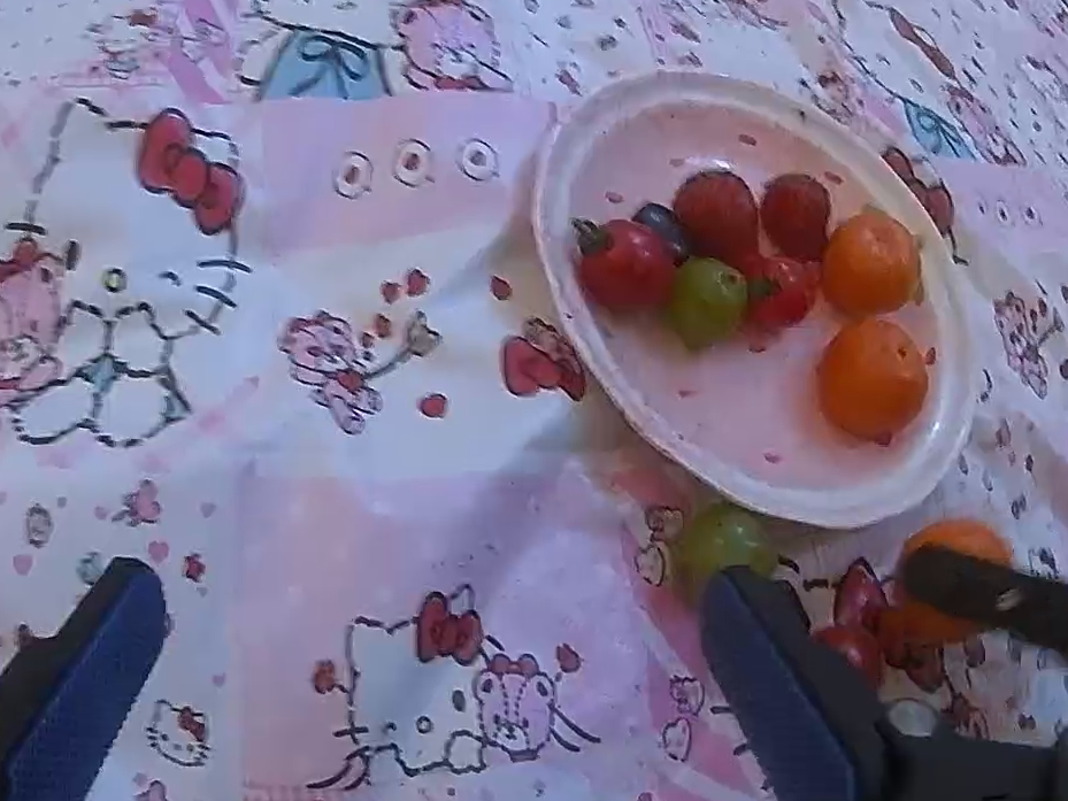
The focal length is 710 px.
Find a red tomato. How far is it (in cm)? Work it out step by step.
Position in the image: (627, 267)
Endpoints: (624, 219), (626, 309)
Span in the image = sqrt((626 - 624)^2 + (309 - 219)^2) = 90 px
Actual span: about 3.0 cm
Depth = focal length * actual span / span in the image = 710 * 3.0 / 90 = 23.7 cm
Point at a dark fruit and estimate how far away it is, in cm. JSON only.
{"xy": [715, 209], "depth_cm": 23.8}
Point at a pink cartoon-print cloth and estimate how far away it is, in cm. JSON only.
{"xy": [153, 251], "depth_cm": 22.1}
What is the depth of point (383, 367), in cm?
21.9
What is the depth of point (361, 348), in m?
0.222
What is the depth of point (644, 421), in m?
0.200
